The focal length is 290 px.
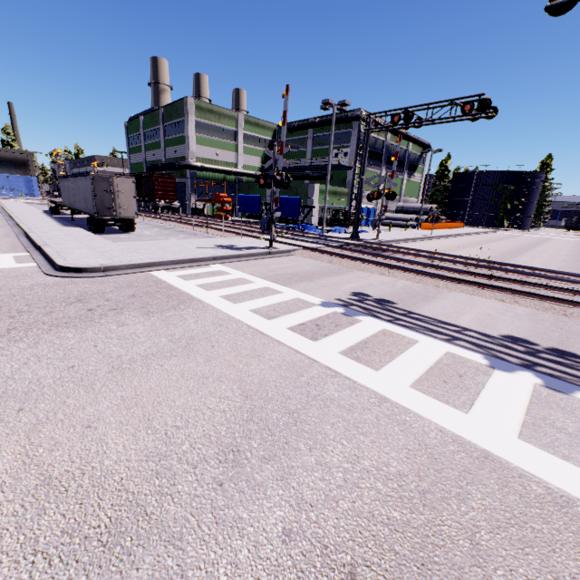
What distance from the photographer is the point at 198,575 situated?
7.06 feet

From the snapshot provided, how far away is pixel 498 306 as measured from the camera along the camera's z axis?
9039 mm

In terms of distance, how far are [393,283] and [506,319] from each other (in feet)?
12.7

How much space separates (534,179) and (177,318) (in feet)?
271

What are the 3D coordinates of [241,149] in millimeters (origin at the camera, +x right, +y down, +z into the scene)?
(-7539, -21913, 45094)

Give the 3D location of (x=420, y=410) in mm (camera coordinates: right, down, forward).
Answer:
(1845, 1705, 4086)

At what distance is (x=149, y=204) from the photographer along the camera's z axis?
4012 centimetres

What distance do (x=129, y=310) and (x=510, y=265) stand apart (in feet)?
58.0

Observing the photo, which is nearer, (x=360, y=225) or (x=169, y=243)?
(x=169, y=243)

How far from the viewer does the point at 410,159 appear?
5184 cm

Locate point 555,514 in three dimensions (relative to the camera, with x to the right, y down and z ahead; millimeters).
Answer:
(2530, 2141, 2768)

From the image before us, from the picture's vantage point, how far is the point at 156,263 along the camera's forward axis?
11008 mm

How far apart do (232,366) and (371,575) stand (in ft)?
10.6

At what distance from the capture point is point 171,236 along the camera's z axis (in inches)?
817

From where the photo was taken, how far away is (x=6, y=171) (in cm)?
6888

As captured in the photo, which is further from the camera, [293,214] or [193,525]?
[293,214]

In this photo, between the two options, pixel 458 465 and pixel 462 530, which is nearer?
pixel 462 530

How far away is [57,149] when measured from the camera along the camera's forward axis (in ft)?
167

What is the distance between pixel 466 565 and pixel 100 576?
280 cm

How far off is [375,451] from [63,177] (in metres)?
34.2

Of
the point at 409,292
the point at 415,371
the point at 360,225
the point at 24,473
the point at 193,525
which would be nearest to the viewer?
the point at 193,525

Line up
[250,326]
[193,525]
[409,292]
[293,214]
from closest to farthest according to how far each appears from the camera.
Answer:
[193,525]
[250,326]
[409,292]
[293,214]

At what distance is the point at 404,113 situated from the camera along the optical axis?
18.1m
